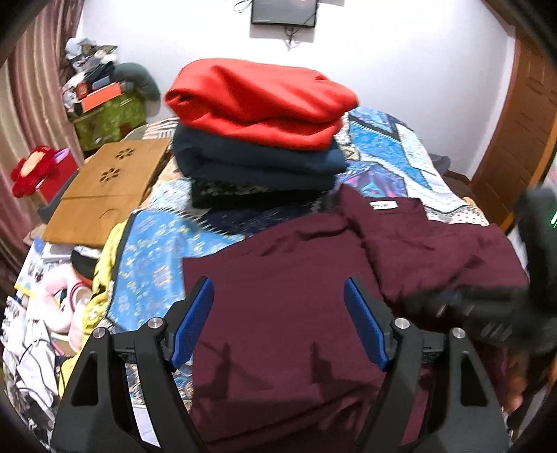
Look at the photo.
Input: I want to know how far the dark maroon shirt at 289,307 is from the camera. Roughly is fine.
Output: Maybe 211 mm.
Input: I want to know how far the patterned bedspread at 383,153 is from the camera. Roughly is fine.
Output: Maybe 585 mm.
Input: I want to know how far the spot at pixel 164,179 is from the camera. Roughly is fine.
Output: Maybe 475 mm.
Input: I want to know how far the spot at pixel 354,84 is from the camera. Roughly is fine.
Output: Maybe 1185 mm.
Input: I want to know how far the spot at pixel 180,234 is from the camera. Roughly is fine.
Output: Maybe 283 mm.
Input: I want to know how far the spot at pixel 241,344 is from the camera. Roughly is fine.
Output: Maybe 195 mm.
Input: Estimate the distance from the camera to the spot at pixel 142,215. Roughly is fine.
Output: Estimated at 288 mm.
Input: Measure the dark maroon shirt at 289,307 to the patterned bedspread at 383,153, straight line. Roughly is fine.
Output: 576 mm
